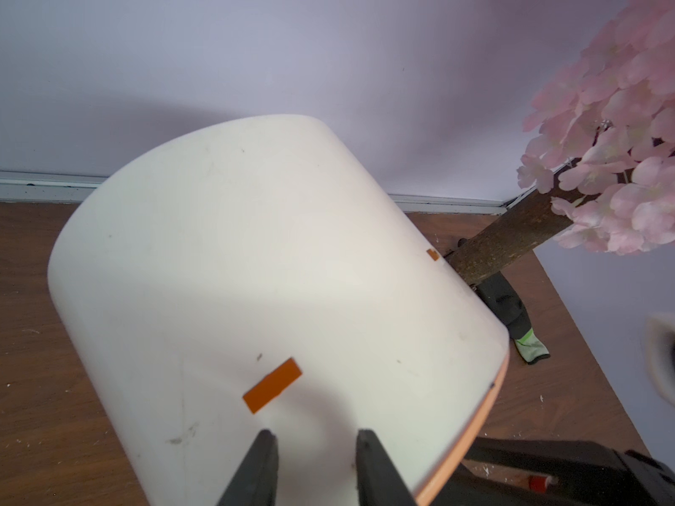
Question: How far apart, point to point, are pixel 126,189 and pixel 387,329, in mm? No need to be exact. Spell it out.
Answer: One hundred thirty-three millimetres

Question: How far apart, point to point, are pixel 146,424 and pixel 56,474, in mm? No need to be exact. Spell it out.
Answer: Two hundred twenty-nine millimetres

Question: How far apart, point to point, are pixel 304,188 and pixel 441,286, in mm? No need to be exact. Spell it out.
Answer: Eighty-three millimetres

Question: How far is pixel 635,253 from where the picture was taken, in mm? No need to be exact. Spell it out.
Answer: Two hundred sixty-seven millimetres

